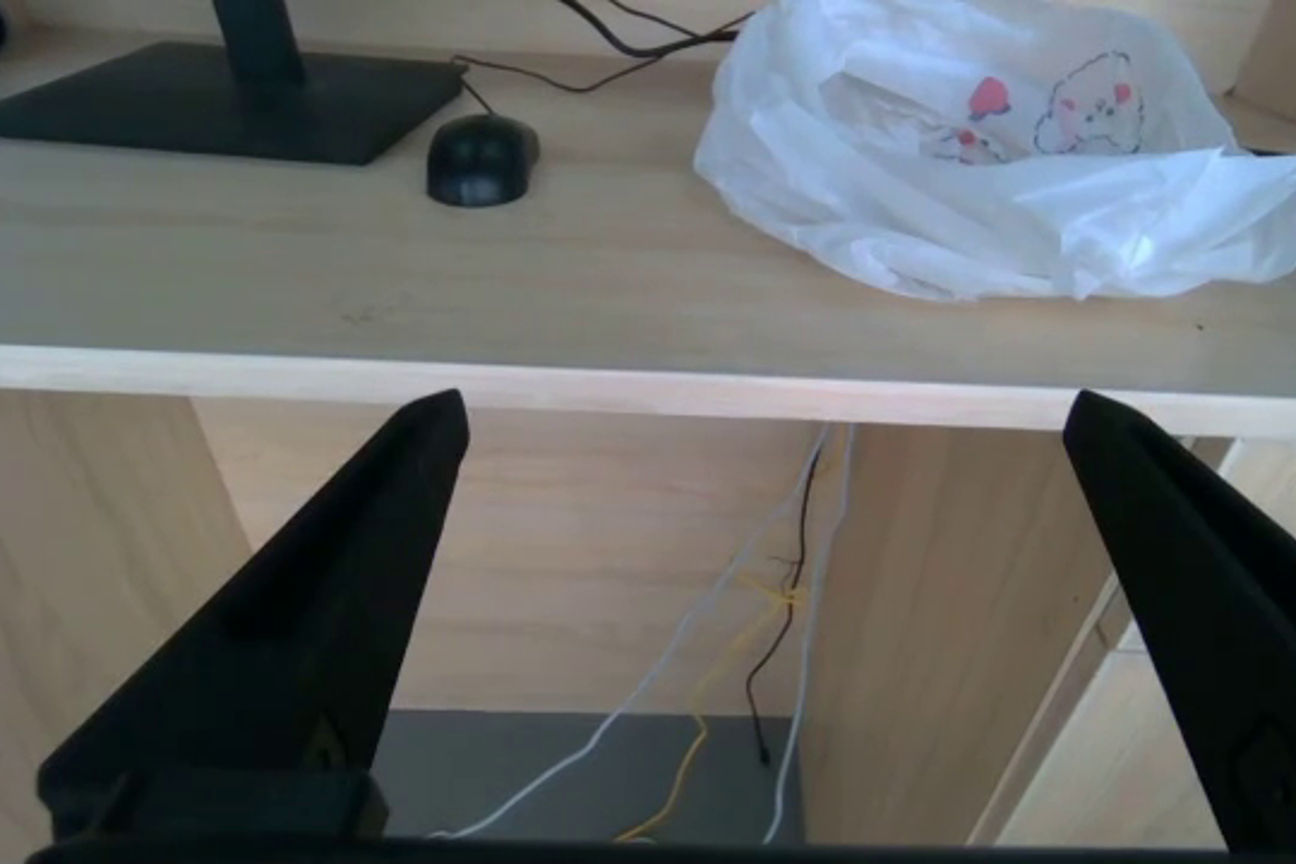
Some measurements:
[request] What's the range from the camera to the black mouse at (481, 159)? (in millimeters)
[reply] 391mm.
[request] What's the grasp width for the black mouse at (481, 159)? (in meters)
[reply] 0.055m.
